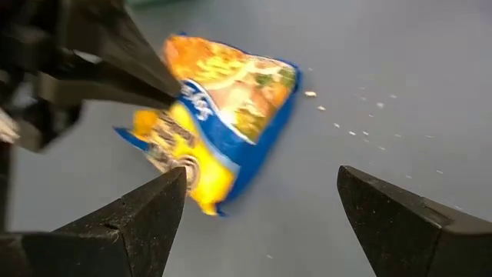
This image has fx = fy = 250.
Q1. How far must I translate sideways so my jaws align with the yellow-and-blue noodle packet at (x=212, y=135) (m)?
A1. left: 0.031 metres

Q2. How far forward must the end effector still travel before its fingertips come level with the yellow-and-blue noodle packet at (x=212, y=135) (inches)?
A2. 2.1 inches

